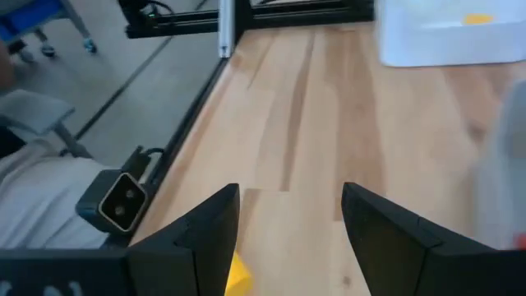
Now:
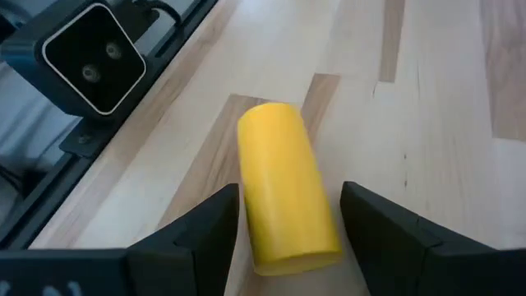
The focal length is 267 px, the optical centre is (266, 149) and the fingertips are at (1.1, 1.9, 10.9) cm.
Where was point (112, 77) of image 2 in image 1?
[129, 209]
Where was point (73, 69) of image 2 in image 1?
[111, 211]
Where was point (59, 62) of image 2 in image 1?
[106, 210]
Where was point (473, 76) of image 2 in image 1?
[327, 185]
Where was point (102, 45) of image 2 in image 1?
[124, 193]
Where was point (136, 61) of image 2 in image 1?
[141, 195]
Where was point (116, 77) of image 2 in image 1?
[131, 208]
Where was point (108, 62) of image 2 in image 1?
[127, 201]
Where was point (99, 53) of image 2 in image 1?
[123, 198]
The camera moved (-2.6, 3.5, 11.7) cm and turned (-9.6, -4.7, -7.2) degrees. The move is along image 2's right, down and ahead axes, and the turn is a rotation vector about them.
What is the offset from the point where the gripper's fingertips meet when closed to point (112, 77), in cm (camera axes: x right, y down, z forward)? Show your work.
Match in image 1: (129, 209)
Lens distortion: small
Without the rotation = (129, 209) rotated by (9.6, 4.7, 7.2) degrees = (154, 147)
Shift in y = 147 − 77 = 70 px
Pixels from centre = 147 − 149 = -2 px
Depth = (focal length × move down − pixels from centre × move ahead) ÷ shift = (267 × 3.5 − (-2) × 11.7) ÷ 70 = (934.5 − (-23.4)) ÷ 70 = 957.9 ÷ 70 = 13.7 cm
Right of the camera = (x − centre x) × depth ÷ focal length = (112 − 266) × 13.7 ÷ 267 = -7.9 cm
Down from the camera = (y − centre y) × depth ÷ focal length = (77 − 149) × 13.7 ÷ 267 = -3.7 cm
From the fingertips = (right, down, depth) − fingertips = (-7.9, -3.7, 13.7) − (1.1, 1.9, 10.9) = (-9.0, -5.6, 2.8) cm
Between the fingers? no
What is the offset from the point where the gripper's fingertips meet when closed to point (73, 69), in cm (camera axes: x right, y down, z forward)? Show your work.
Match in image 1: (111, 211)
Lens distortion: small
Without the rotation = (111, 211) rotated by (9.6, 4.7, 7.2) degrees = (138, 146)
Shift in y = 146 − 69 = 77 px
Pixels from centre = 146 − 149 = -3 px
Depth = (focal length × move down − pixels from centre × move ahead) ÷ shift = (267 × 3.5 − (-3) × 11.7) ÷ 77 = (934.5 − (-35.1)) ÷ 77 = 969.6 ÷ 77 = 12.6 cm
Right of the camera = (x − centre x) × depth ÷ focal length = (73 − 266) × 12.6 ÷ 267 = -9.1 cm
Down from the camera = (y − centre y) × depth ÷ focal length = (69 − 149) × 12.6 ÷ 267 = -3.8 cm
From the fingertips = (right, down, depth) − fingertips = (-9.1, -3.8, 12.6) − (1.1, 1.9, 10.9) = (-10.2, -5.7, 1.7) cm
Between the fingers? no
